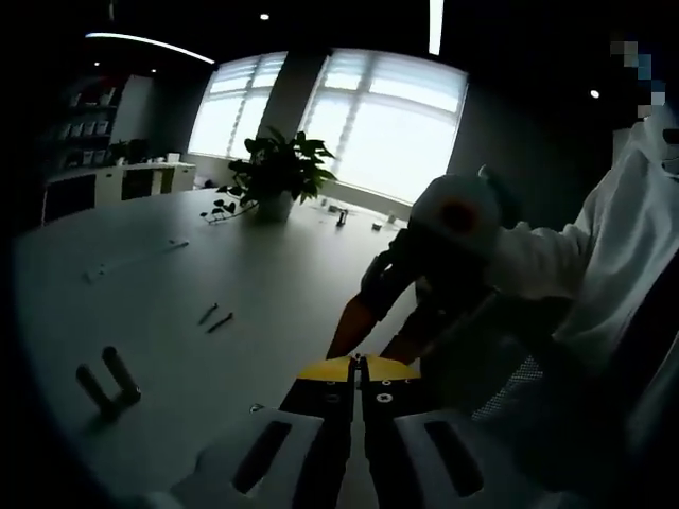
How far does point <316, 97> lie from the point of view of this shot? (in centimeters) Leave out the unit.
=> 224.8
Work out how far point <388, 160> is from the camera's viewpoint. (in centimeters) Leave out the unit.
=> 231.0
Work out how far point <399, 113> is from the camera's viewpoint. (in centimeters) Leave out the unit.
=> 212.2
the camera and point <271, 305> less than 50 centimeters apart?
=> Yes
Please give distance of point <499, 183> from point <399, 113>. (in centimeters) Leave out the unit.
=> 256.1
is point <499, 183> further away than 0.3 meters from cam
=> No
